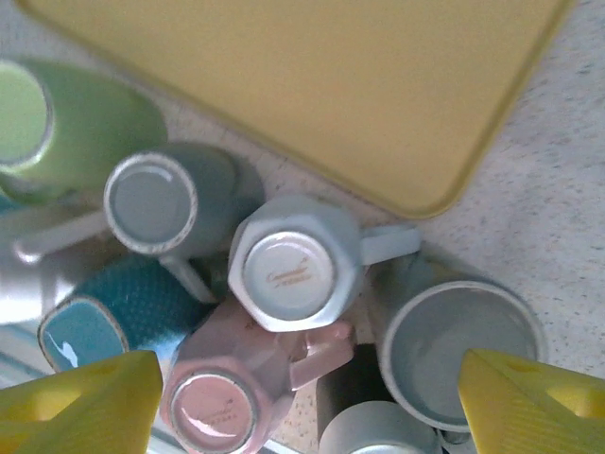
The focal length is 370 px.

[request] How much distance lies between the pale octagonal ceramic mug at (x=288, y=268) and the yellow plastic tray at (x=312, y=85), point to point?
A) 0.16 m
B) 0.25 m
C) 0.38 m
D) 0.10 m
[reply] A) 0.16 m
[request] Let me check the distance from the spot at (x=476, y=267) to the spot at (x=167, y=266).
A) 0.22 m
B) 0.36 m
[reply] A) 0.22 m
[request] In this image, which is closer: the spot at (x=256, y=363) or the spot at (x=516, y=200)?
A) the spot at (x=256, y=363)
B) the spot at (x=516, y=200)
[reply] A) the spot at (x=256, y=363)
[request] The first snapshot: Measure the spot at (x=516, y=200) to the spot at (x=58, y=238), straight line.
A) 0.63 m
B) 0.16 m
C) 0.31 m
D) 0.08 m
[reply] C) 0.31 m
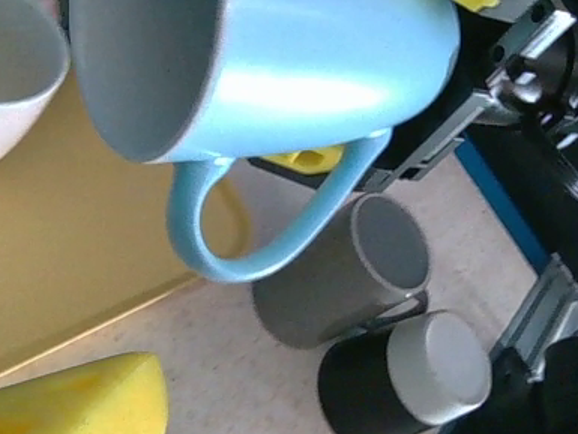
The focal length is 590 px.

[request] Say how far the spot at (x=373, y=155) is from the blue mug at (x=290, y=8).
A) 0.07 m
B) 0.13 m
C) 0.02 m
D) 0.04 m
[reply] A) 0.07 m
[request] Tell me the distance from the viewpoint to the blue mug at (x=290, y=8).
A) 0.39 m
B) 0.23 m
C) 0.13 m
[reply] C) 0.13 m
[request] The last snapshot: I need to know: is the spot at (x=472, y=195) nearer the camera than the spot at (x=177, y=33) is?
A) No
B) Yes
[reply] A) No
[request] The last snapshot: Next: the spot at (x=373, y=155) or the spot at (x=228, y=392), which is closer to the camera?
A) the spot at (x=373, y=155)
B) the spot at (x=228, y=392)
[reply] A) the spot at (x=373, y=155)
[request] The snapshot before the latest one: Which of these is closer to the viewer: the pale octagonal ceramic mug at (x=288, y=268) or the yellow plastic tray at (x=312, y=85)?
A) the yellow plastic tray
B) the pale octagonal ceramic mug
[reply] B) the pale octagonal ceramic mug
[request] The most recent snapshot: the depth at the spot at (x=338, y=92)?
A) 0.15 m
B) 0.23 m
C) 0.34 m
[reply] A) 0.15 m
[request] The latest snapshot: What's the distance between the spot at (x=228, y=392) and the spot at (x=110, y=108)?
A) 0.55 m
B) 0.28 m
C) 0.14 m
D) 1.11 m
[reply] B) 0.28 m
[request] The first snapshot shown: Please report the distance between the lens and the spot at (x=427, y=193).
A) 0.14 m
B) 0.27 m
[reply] B) 0.27 m
